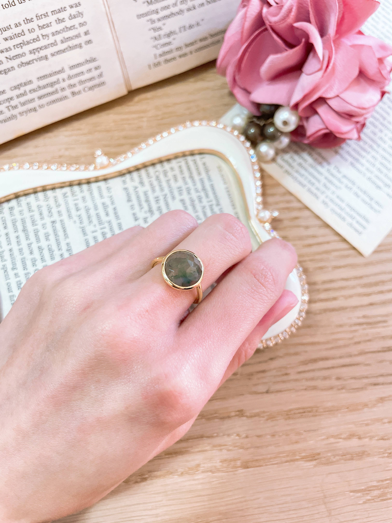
In the real world, how wide is the gold ring, in cm? Round it.

About 2 cm.

Is the gold bezel setting at column 170, row 281 small enough across to fit a 4 cm opening? (Y/N)

Y.

